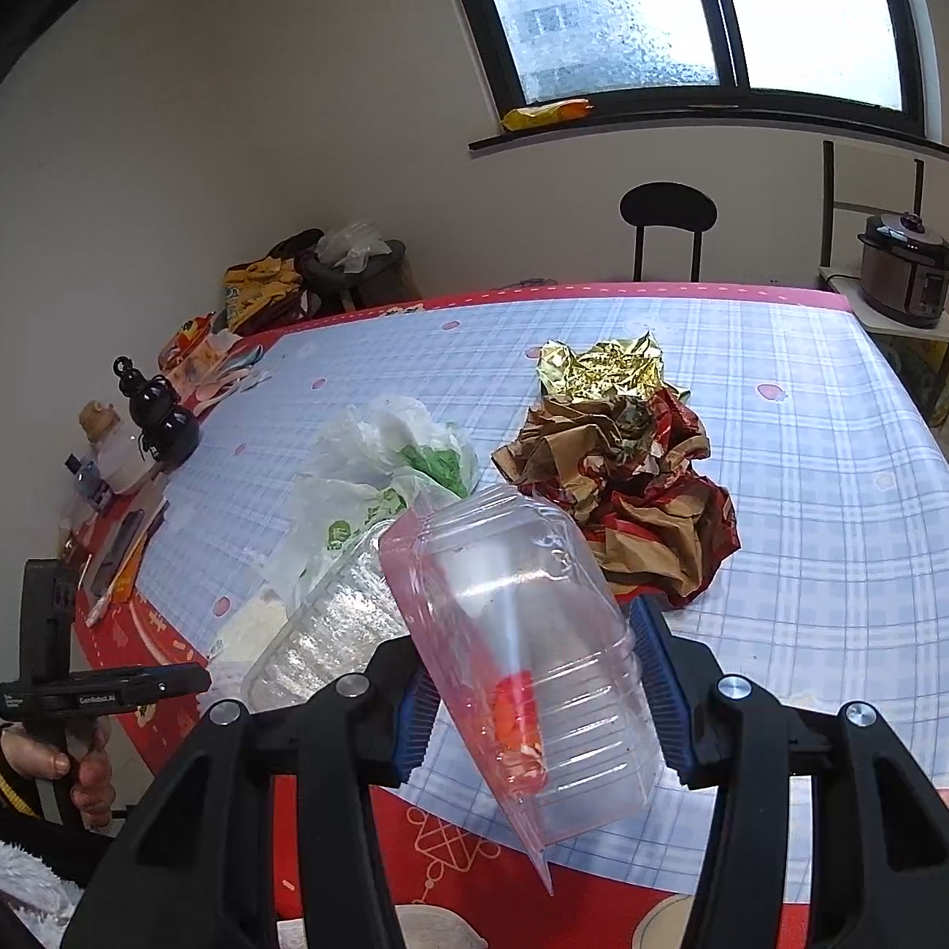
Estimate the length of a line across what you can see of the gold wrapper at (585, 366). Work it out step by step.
True span ≈ 12.6 cm
Edge pixels: (537, 367), (663, 366)
Span in the image = √((663 - 537)² + (367 - 366)²) = 126 px
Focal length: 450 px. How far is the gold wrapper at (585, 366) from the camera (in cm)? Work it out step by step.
Distance = focal length · true span / span in the image = 450 · 12.6 / 126 = 45.0 cm
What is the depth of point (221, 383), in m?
0.764
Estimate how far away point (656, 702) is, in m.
0.083
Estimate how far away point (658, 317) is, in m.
0.516
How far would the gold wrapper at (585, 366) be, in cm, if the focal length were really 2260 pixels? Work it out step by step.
Distance = focal length · true span / span in the image = 2260 · 12.6 / 126 = 226.0 cm
